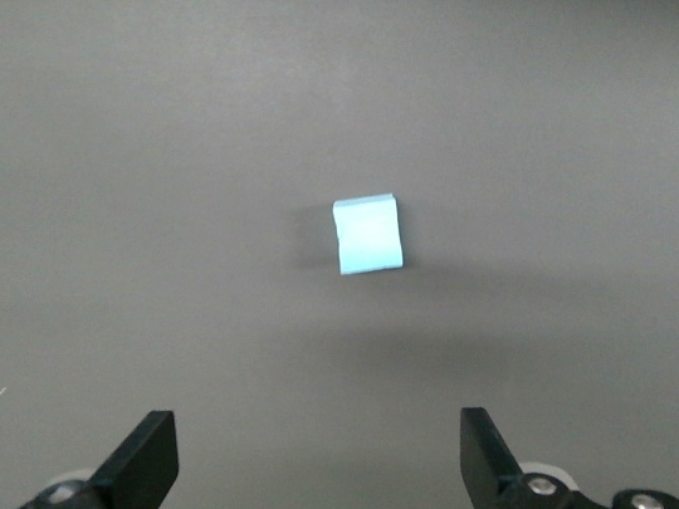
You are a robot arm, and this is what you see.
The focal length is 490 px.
How far are the spot at pixel (x=428, y=453) and the spot at pixel (x=302, y=407) from each other in centimetres? Leave out the unit.
Answer:
15.4
Please tell me the depth of the spot at pixel (x=384, y=478) as seen from the camera. Give it in centimetres. Leave out the unit.
Answer:
56.3
the spot at pixel (x=330, y=284) further than 80 cm from cam
Write 1 for yes and 0 for no.
Answer:
0
What's the z-distance of the spot at pixel (x=302, y=407) from the camera in centimetres? Leave out the unit.
Answer:
54.7
Let me know the depth of the spot at pixel (x=195, y=169). Give it in centimetres. Leave out the unit.
Answer:
49.6
Estimate, in the real 3D scene, the distance from the spot at pixel (x=195, y=169) to the spot at pixel (x=330, y=284). Give it in centimetres. Leave out the unit.
Answer:
18.1
From the camera, how far is the spot at pixel (x=542, y=455) in centimetres? Leave out the unit.
Answer:
55.0
